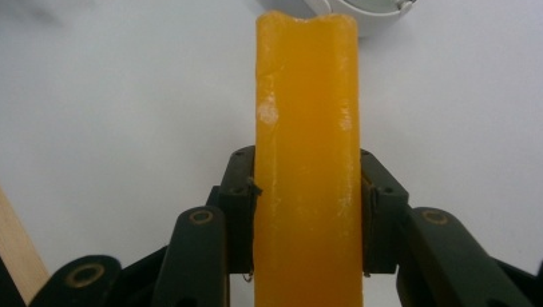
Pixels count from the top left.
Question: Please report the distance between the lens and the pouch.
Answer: I can't spot any pouch.

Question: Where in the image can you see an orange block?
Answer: <306, 159>

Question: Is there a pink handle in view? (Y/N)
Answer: N

